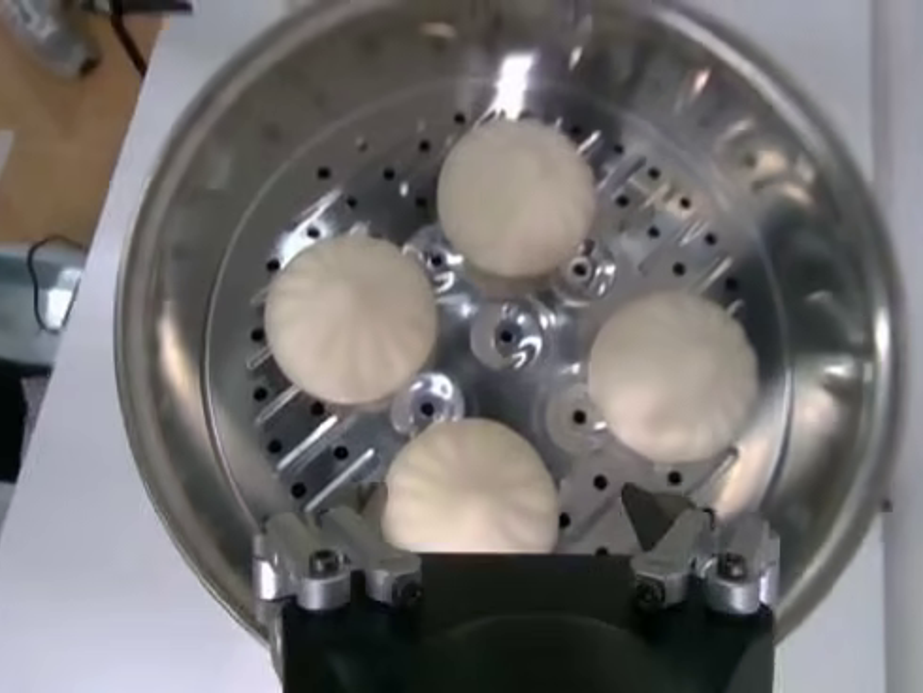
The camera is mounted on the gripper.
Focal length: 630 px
Q1. how wide the bun at column 349, row 317 is? (in inches) Just the number.
A1. 3.0

Q2. Distance of the bun at column 349, row 317 from the lens? (in inches) Just the number.
A2. 10.4

